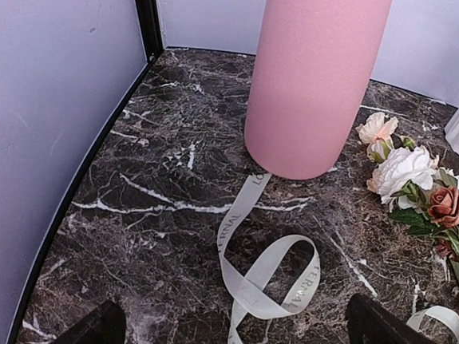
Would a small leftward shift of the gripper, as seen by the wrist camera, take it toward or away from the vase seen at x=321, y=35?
away from

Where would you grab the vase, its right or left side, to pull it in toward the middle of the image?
left

